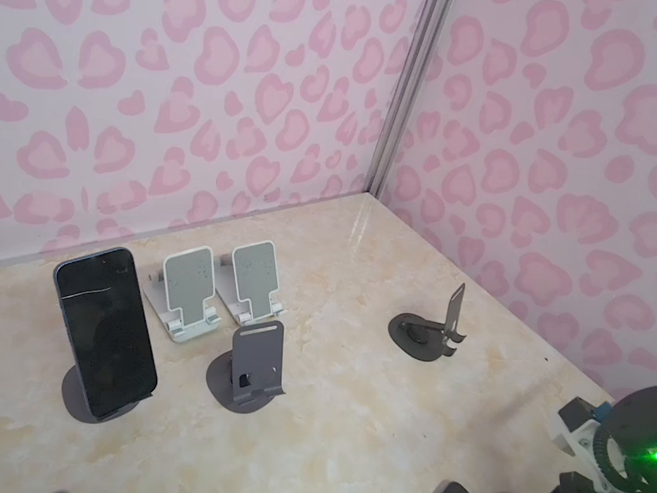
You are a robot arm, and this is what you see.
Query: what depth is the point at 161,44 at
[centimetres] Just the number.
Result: 55.0
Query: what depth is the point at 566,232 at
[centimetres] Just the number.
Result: 73.8
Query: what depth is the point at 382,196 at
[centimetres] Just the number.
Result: 99.5
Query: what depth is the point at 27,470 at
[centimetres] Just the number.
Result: 35.2
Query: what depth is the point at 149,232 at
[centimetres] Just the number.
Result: 68.2
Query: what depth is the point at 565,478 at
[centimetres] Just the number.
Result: 39.9
